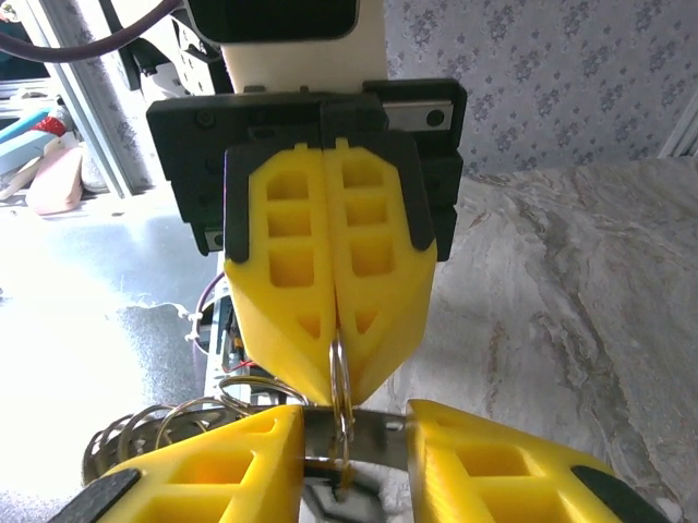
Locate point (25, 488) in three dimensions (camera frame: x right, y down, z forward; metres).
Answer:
(-0.305, 0.213, 0.396)

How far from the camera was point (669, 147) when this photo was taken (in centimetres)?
81.9

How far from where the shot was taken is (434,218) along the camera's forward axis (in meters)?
0.161

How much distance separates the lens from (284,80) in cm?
13.7

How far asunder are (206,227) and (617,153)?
894mm

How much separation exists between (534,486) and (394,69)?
2.194 feet

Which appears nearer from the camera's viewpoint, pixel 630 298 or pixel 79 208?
pixel 630 298

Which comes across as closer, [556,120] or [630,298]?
[630,298]

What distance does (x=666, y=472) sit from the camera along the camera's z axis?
39.5 centimetres

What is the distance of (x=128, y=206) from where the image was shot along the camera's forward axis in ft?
2.275

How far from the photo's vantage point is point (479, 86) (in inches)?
26.89

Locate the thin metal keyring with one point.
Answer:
(340, 371)

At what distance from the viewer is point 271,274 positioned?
3.96 inches

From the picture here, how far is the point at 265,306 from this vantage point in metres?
0.094

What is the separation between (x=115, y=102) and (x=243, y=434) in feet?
2.278

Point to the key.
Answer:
(345, 501)

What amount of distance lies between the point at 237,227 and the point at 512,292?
0.509m

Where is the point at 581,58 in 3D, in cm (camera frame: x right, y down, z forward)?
(36.9, -32.6, 67.3)

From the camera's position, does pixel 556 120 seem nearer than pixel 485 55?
No
